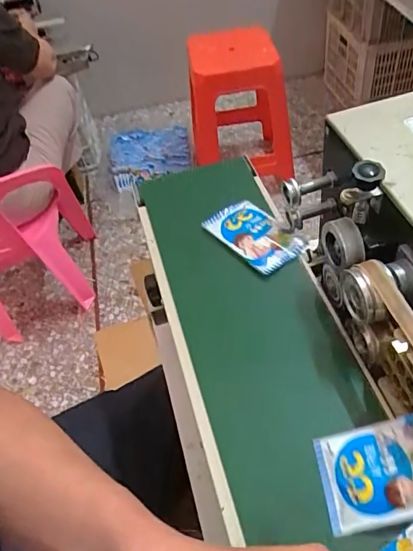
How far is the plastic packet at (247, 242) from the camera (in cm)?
49.4
